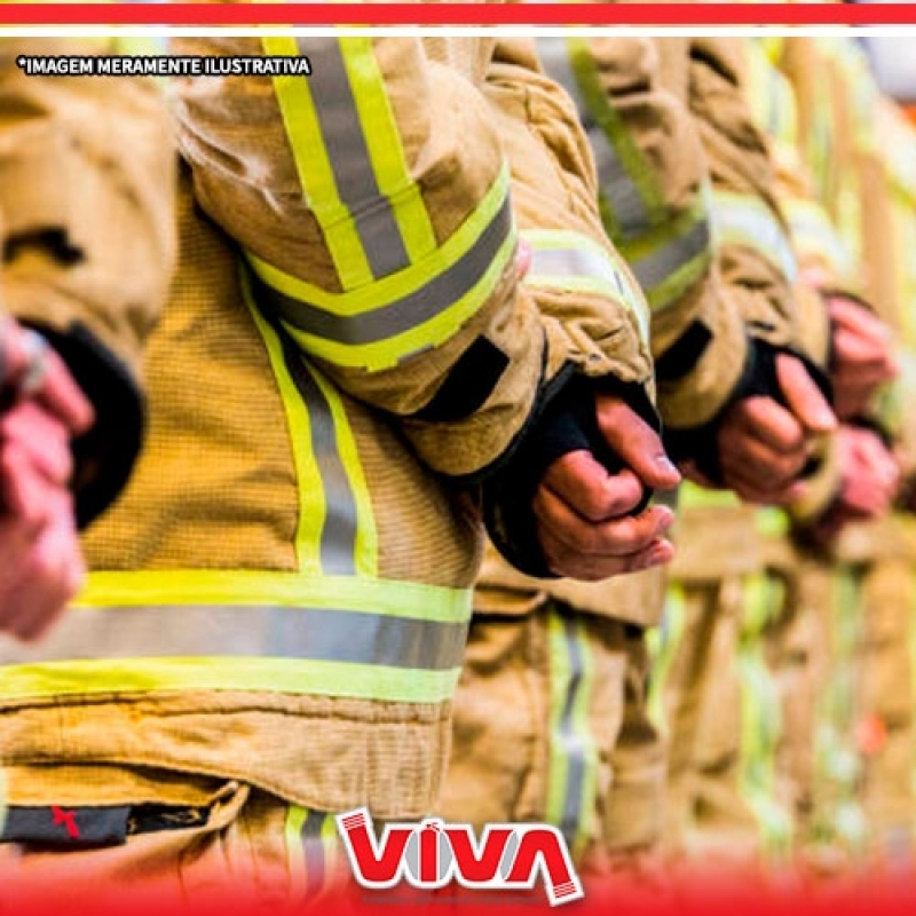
As the crow flies, the reflective trim band at x=274, y=593 to the spot at x=462, y=362 is 20 cm.
Seen from the camera, the spot at x=171, y=42 lies at a depth of 279 cm.
Checking the spot at x=644, y=260 against the silver reflective stripe at x=402, y=306, the one with less depth is the silver reflective stripe at x=402, y=306.
From the lens, the reflective trim band at x=274, y=593 is about 286 cm away.
